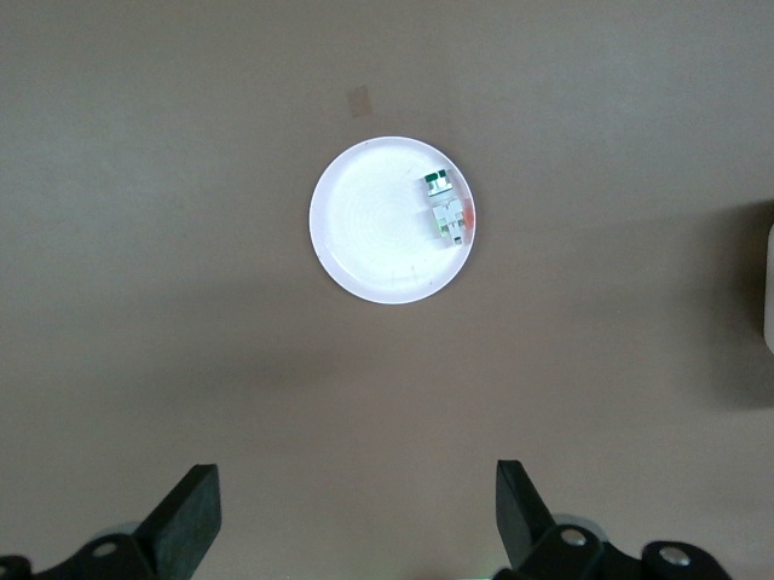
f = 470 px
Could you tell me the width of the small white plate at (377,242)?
Approximately 0.185 m.
